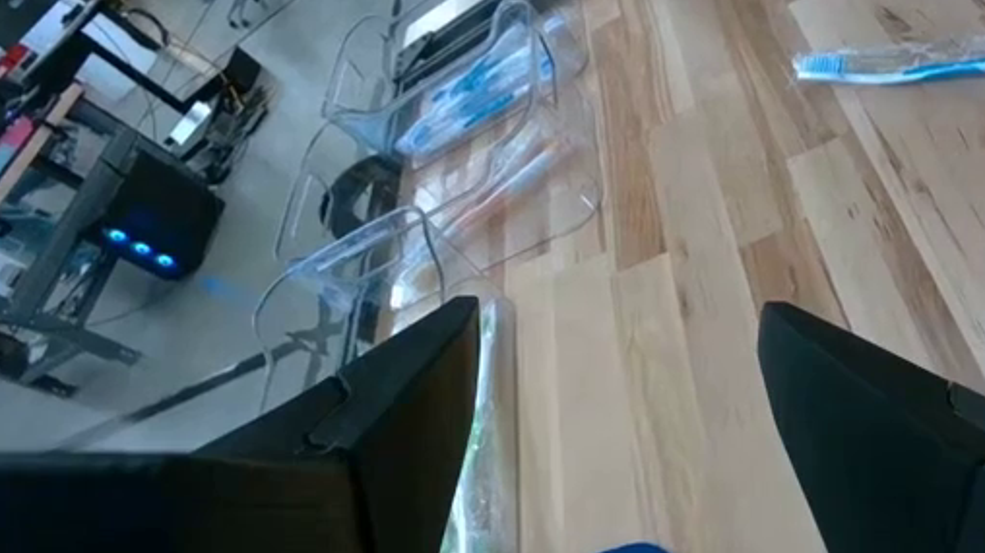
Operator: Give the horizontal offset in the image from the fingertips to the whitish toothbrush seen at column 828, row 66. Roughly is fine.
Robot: That's 0.16 m right.
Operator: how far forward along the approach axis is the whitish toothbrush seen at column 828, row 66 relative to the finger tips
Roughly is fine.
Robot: Approximately 0.33 m.
